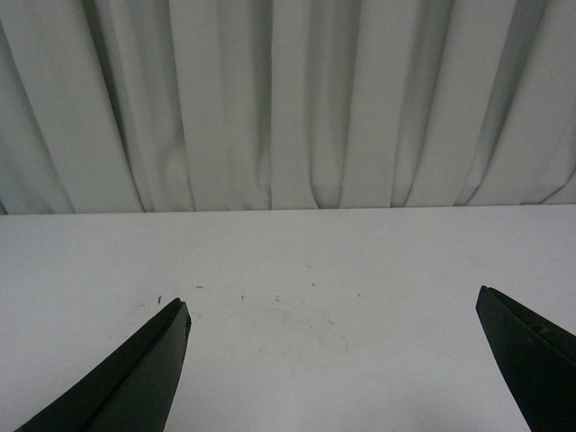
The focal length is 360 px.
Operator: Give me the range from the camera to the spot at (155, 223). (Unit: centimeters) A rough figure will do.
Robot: About 65 centimeters.
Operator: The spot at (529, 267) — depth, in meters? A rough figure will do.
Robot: About 0.53 meters.
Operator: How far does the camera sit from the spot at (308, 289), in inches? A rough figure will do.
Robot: About 19 inches.
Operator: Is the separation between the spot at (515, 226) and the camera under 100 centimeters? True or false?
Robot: True.
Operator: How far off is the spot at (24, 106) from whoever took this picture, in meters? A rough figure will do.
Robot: About 0.54 meters.
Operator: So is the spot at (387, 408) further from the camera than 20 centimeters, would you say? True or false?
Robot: True.
